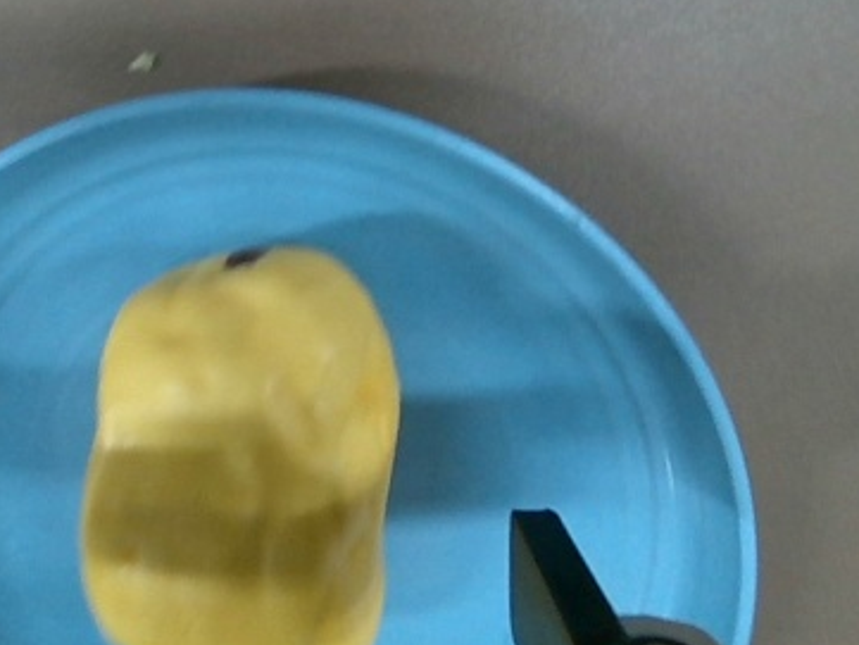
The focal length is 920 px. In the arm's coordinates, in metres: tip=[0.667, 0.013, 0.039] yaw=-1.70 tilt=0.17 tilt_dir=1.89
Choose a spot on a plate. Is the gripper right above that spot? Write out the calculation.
Plate: pixel (557, 384)
Going straight down, the gripper lands at: (240, 534)
Gap right in the image ≈ 0.060 m
Gap up in the image ≈ 0.013 m
Image right, in the arm's axes = (cos(yaw), sin(yaw)) = (cos(-1.70), sin(-1.70)) = (-0.129, -0.992)
Image up, in the arm's axes = (-sin(yaw), cos(yaw)) = (0.992, -0.129)
Move = gap right · image right + gap up · image up = 0.060 · (-0.129, -0.992) + 0.013 · (0.992, -0.129) = (0.005, -0.061) m
New position = tip + move = (0.667, 0.013) + (0.005, -0.061) = (0.672, -0.048) m
Distance to move = √(0.005² + (-0.061)²) = 0.061 m
Lined up (within 0.02 m)? 0.061 ≥ 0.02, so no
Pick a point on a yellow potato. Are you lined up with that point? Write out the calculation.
Yellow potato: pixel (251, 391)
Going straight down, the gripper lands at: (240, 534)
Gap right in the image ≈ 0.002 m
Gap up in the image ≈ 0.025 m
Image right, in the arm's axes = (cos(yaw), sin(yaw)) = (cos(-1.70), sin(-1.70)) = (-0.129, -0.992)
Image up, in the arm's axes = (-sin(yaw), cos(yaw)) = (0.992, -0.129)
Move = gap right · image right + gap up · image up = 0.002 · (-0.129, -0.992) + 0.025 · (0.992, -0.129) = (0.025, -0.005) m
New position = tip + move = (0.667, 0.013) + (0.025, -0.005) = (0.692, 0.008) m
Distance to move = √(0.025² + (-0.005)²) = 0.025 m
Lined up (within 0.02 m)? 0.025 ≥ 0.02, so no
